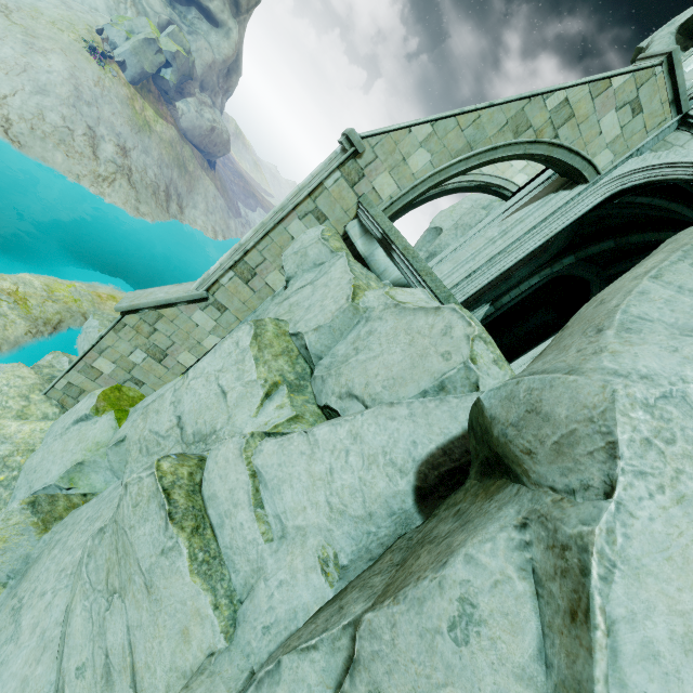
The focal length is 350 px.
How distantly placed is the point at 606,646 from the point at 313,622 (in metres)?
1.44

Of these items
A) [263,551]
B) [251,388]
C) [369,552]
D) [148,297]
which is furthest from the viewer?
[148,297]

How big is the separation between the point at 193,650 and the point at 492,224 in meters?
12.8

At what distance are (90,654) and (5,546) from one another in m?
3.48

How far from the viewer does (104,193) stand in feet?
90.6

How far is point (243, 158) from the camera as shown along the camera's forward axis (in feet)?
241

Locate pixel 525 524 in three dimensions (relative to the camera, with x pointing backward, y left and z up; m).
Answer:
(-1.06, -0.55, -0.54)

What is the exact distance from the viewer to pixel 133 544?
104 inches

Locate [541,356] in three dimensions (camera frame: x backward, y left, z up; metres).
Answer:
(-1.53, -0.86, -0.05)

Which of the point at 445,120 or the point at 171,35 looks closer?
the point at 445,120

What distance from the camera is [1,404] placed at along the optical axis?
8.39 meters

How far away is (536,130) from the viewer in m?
7.39

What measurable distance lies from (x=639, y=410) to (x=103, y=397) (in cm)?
862

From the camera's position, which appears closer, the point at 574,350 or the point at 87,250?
the point at 574,350

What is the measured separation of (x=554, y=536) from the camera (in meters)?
0.94

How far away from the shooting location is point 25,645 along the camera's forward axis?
150 inches

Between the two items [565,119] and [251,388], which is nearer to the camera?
[251,388]

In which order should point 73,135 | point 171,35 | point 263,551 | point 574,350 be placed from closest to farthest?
point 574,350, point 263,551, point 73,135, point 171,35

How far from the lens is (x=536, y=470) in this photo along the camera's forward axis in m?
1.12

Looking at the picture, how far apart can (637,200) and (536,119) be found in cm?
644

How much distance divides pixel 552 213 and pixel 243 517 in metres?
9.30

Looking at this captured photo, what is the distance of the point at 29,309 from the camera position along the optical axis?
16.2 m

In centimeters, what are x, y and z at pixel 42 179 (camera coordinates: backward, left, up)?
(-2420, 2122, 1169)
